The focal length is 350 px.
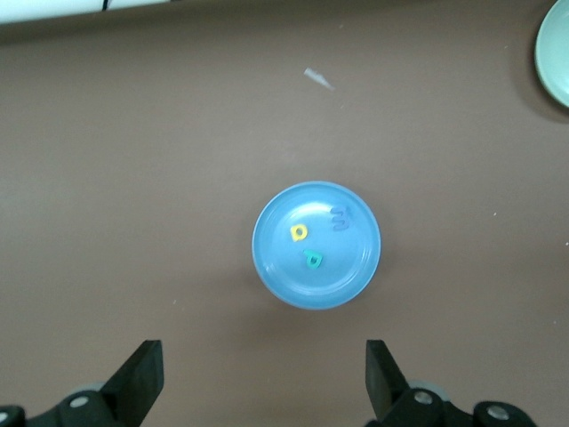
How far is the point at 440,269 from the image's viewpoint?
0.55 meters

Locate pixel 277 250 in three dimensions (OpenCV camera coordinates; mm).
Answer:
(-15, 52, 550)

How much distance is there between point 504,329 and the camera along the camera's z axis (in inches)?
21.84

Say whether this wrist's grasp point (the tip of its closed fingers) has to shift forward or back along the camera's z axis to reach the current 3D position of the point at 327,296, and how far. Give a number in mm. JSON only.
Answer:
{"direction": "forward", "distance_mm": 382}

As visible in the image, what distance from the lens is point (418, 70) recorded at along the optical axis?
1.752ft

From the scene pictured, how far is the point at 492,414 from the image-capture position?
9.4 centimetres

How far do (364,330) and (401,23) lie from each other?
48.9 cm

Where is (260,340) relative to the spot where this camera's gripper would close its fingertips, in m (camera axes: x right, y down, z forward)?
(-0.033, 0.140, 0.403)

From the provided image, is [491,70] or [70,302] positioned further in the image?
[70,302]

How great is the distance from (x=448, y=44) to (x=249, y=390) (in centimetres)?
64.0

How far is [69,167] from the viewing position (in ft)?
1.84

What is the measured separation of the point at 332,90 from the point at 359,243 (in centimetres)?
24.5

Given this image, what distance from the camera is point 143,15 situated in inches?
21.31

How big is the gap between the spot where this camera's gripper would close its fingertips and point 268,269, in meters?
0.38

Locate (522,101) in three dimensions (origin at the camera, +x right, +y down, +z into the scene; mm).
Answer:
(366, -180, 532)

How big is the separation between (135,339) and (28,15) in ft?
1.77

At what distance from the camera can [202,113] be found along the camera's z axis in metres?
0.55

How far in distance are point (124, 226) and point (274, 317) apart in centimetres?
28.8

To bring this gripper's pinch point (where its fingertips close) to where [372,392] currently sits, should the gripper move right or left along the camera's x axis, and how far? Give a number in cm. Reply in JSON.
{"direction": "right", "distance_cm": 4.5}

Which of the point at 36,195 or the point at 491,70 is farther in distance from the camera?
the point at 36,195

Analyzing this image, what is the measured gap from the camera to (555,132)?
0.53 meters

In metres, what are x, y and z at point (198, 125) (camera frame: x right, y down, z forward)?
(-0.142, -0.146, 0.550)

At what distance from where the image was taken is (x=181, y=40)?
1.779 ft

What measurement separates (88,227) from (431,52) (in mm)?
617
